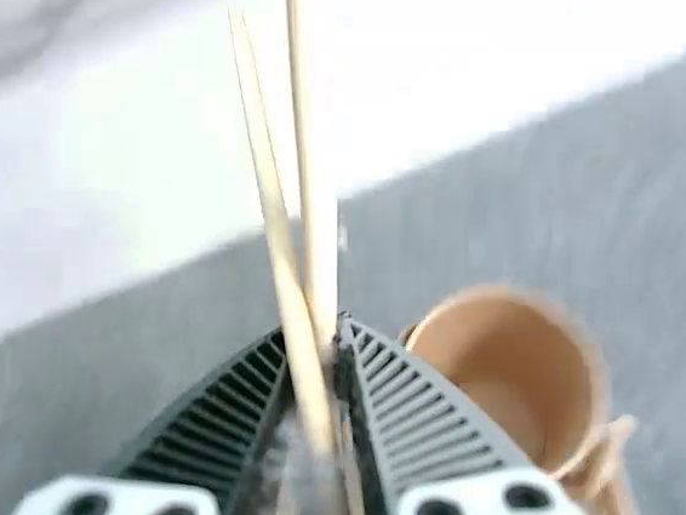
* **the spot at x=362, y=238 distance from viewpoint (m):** 0.474
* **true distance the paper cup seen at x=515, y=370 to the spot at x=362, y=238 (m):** 0.240
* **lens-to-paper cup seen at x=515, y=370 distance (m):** 0.253
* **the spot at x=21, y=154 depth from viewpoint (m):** 0.370
